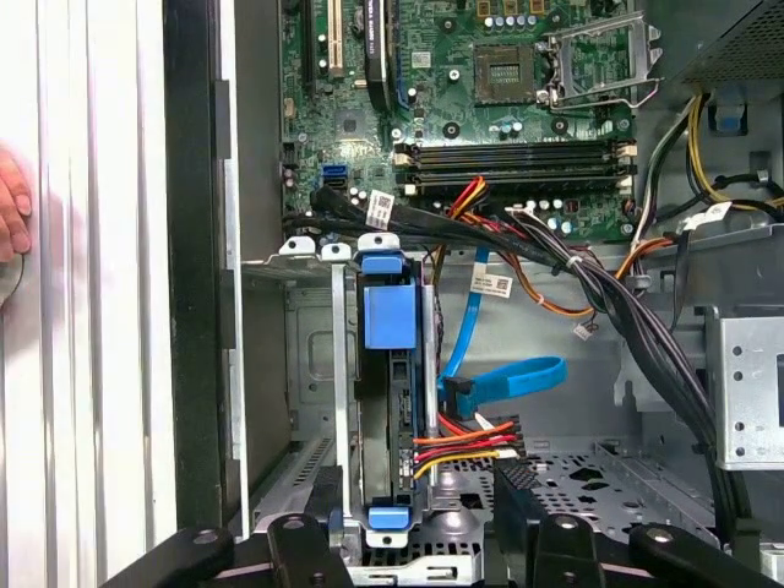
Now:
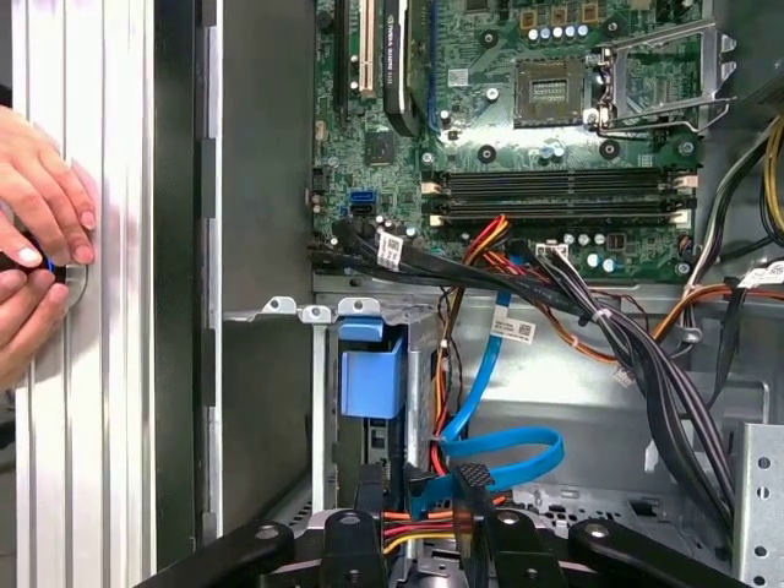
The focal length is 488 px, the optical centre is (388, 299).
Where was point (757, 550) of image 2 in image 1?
[737, 426]
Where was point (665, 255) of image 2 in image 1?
[612, 218]
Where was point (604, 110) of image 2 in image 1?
[553, 91]
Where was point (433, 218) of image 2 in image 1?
[408, 187]
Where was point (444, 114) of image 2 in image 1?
[411, 92]
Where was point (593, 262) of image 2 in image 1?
[553, 225]
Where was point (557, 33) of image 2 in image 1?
[510, 22]
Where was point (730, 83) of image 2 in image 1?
[658, 66]
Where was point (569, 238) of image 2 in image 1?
[531, 203]
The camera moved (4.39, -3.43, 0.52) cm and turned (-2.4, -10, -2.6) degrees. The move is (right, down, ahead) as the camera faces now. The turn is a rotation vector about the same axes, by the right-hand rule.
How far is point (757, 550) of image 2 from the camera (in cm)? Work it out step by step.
Same point in image 1: (737, 426)
Lens distortion: small
With the camera's turn undone = (737, 426) rotated by (2.4, 10, 2.6) degrees = (873, 443)
Shift in x = 873 - 757 = 116 px
Pixels from centre = 873 - 388 = 485 px
Depth = (focal length · move right - pixels from centre · move ahead) / shift = (488 · 4.39 - 485 · 0.52) / 116 = (2142.32 - 252.2) / 116 = 1890.12 / 116 = 16.3 cm
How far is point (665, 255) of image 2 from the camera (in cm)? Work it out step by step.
Same point in image 1: (612, 218)
Lens distortion: small
With the camera's turn undone = (612, 218) rotated by (2.4, 10, 2.6) degrees = (732, 201)
Shift in x = 732 - 665 = 67 px
Pixels from centre = 732 - 388 = 344 px
Depth = (focal length · move right - pixels from centre · move ahead) / shift = (488 · 4.39 - 344 · 0.52) / 67 = (2142.32 - 178.88) / 67 = 1963.44 / 67 = 29.3 cm
